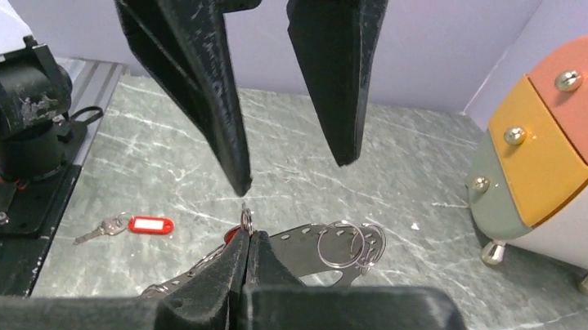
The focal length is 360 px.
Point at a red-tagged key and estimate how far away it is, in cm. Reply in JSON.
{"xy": [146, 225], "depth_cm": 39.3}
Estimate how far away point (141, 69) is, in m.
0.64
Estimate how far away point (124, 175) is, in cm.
44.8
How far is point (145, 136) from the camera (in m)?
0.51
